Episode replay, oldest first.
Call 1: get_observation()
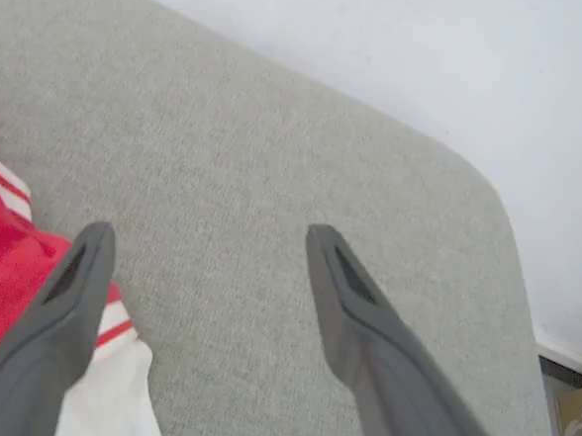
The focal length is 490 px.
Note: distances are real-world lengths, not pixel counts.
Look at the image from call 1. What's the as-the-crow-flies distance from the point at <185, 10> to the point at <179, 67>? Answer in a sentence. Going straight from the point at <185, 10> to the point at <179, 67> covers 18.6 cm.
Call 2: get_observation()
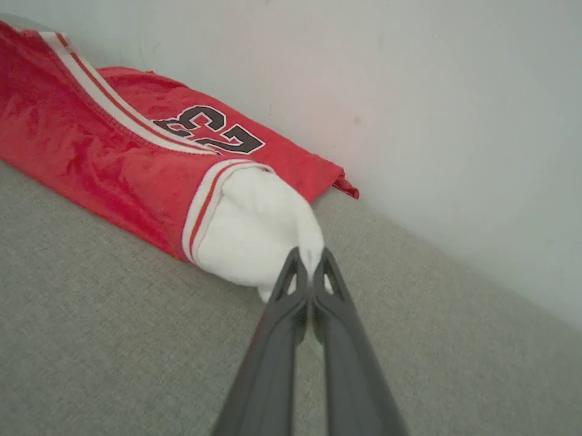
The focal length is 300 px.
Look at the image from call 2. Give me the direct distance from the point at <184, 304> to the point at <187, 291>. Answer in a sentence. The actual distance between the point at <184, 304> and the point at <187, 291> is close to 1.0 cm.
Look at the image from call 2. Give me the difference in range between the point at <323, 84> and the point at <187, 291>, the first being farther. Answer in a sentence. From the camera, the point at <323, 84> is more distant than the point at <187, 291> by 15.2 cm.
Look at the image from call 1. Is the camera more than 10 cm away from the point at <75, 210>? Yes.
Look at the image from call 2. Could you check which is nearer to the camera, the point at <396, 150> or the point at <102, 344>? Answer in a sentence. Comparing the point at <396, 150> and the point at <102, 344>, the smaller distance from the camera belongs to the point at <102, 344>.
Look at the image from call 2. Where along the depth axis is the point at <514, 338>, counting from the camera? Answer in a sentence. The depth of the point at <514, 338> is 27.1 cm.
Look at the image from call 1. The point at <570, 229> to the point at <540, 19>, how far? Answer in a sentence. A string stretched from the point at <570, 229> to the point at <540, 19> would measure 32.6 cm.
